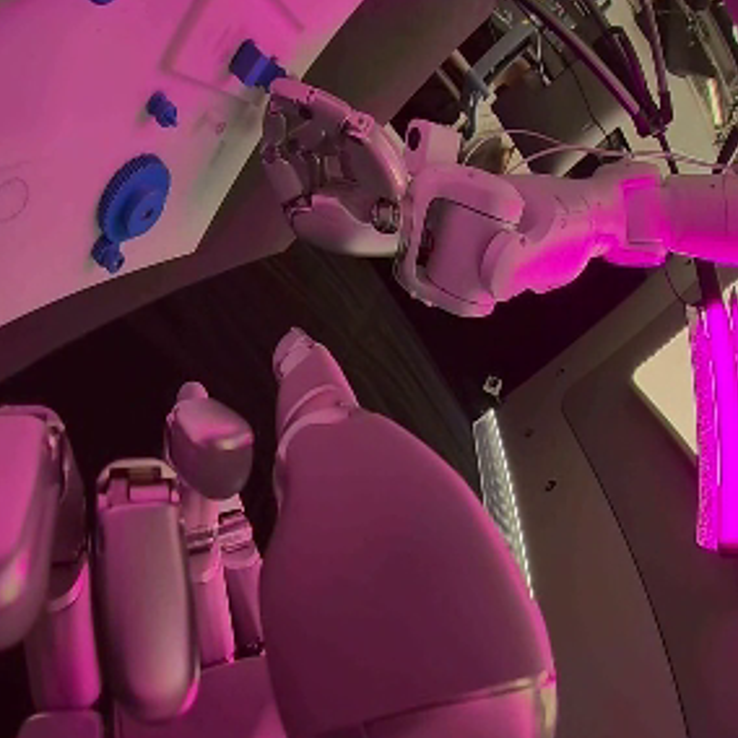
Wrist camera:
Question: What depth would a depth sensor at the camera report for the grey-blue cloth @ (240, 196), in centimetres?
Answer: This image doesn't seem to have a grey-blue cloth in it.

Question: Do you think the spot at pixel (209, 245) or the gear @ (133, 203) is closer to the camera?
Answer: Of the spot at pixel (209, 245) and the gear @ (133, 203), the lower depth value goes to the gear @ (133, 203).

